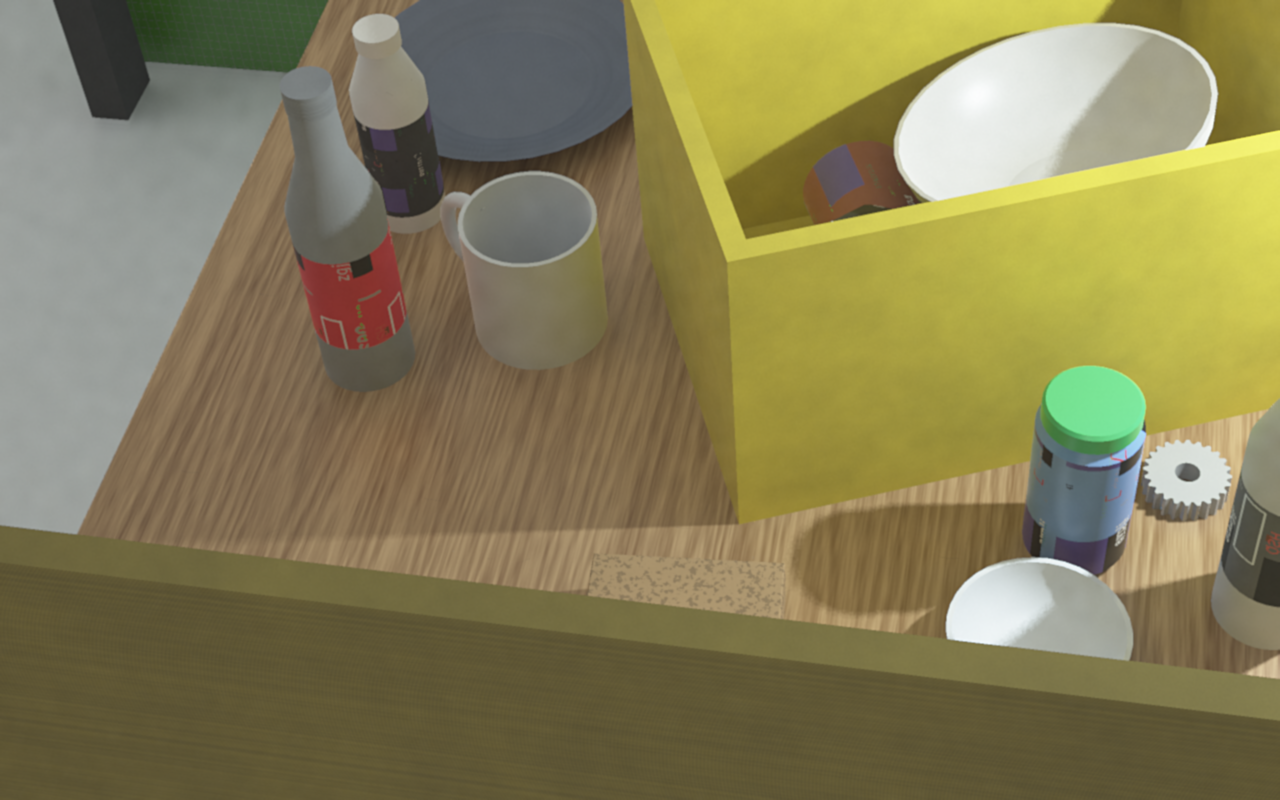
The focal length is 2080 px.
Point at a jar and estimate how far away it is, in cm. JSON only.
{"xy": [1084, 468], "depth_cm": 113.1}
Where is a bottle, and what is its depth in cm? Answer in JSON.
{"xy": [395, 126], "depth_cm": 137.0}
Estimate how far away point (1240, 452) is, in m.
1.263
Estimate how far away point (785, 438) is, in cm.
120.2
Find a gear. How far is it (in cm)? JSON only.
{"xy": [1180, 492], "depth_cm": 122.6}
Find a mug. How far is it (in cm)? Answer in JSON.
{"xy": [538, 295], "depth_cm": 129.7}
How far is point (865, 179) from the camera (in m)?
1.296
